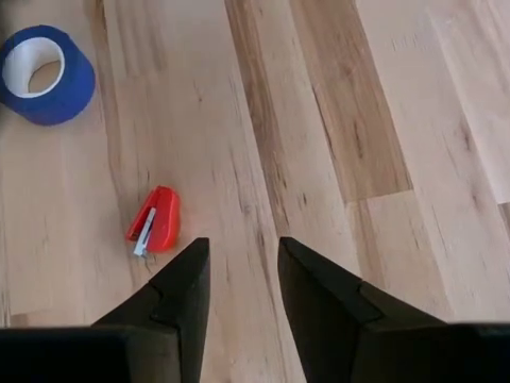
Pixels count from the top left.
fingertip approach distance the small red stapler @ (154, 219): 9.1 centimetres
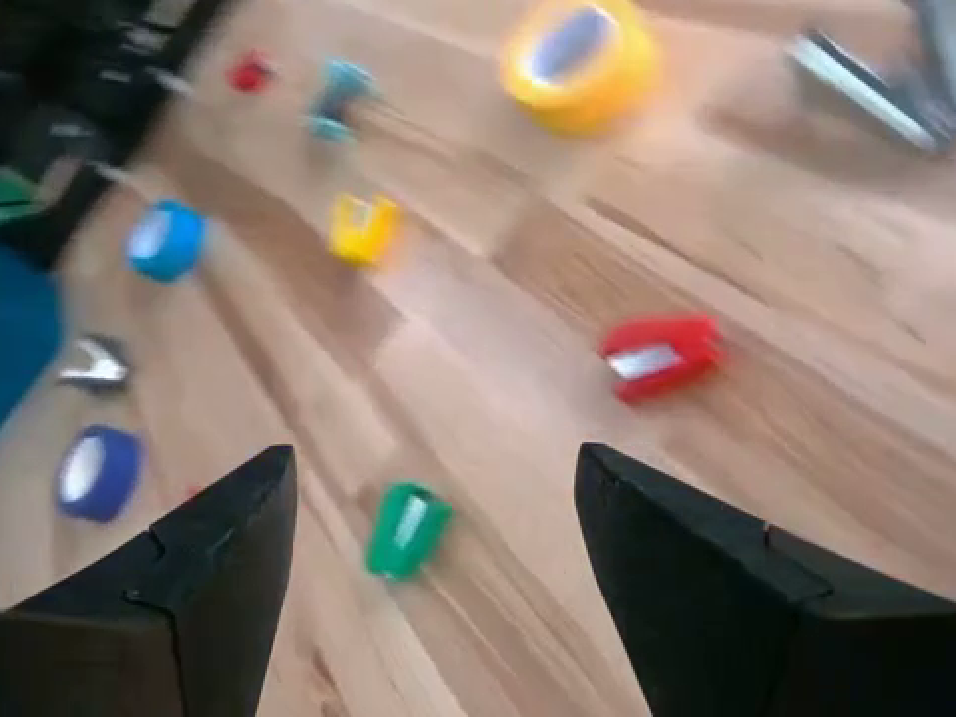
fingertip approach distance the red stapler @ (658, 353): 10.9 centimetres
